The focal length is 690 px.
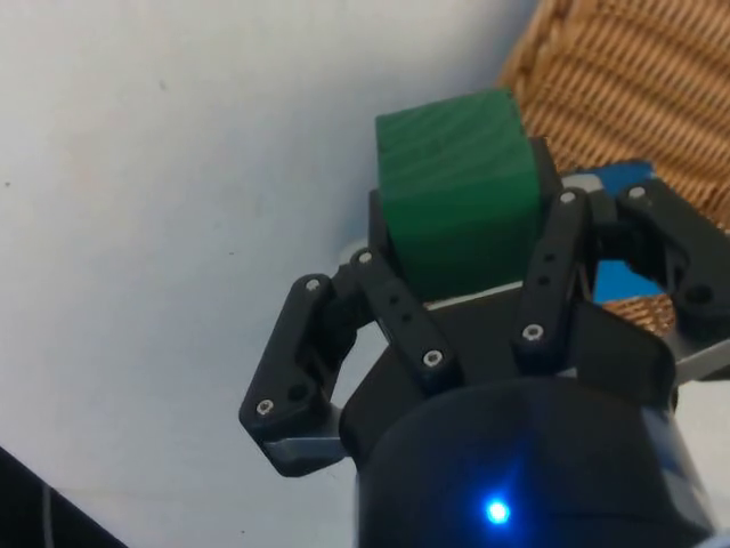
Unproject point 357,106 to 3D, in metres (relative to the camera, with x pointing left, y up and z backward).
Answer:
(0.005, 0.093, -0.358)

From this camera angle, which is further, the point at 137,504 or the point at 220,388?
the point at 137,504

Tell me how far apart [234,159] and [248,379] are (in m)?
0.189

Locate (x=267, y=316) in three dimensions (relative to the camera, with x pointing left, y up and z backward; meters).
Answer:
(0.067, -0.020, -0.464)

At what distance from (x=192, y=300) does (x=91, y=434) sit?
18.1 cm

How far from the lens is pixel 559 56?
32.8cm

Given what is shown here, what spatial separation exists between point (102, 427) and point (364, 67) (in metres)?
0.363

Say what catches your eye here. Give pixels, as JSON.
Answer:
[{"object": "green block", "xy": [456, 188]}]

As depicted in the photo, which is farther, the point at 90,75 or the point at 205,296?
the point at 205,296

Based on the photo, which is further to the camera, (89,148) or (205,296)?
(205,296)

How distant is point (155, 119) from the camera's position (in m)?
0.363

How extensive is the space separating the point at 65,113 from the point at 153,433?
0.924 ft

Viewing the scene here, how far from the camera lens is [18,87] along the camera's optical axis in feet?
1.150

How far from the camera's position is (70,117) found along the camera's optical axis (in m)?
0.362

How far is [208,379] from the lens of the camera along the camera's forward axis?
508 millimetres

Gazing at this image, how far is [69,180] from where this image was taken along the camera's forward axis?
389 millimetres

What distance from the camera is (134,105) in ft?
1.173

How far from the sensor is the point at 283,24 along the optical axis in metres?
0.329
